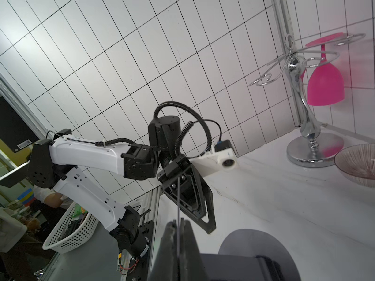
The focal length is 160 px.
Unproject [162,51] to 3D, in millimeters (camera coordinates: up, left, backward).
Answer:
(313, 97, -586)

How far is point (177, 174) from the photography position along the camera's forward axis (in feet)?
0.917

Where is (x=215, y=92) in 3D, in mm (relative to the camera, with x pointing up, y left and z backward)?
(188, -112, -663)

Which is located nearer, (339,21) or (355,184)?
(355,184)

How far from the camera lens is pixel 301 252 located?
13.40 inches

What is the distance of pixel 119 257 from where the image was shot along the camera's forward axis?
0.491 m

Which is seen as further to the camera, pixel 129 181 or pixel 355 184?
pixel 129 181

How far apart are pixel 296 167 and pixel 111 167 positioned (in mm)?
544

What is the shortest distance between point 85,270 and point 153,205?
1.025ft

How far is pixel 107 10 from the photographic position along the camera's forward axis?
524mm

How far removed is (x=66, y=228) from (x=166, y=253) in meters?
0.940

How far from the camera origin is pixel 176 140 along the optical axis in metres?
0.334

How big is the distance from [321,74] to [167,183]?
20.69 inches

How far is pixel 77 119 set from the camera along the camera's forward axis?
62.4 cm

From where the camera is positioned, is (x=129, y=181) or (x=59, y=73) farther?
(x=129, y=181)

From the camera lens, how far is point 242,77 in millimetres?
657

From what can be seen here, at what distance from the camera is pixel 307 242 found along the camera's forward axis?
350 millimetres
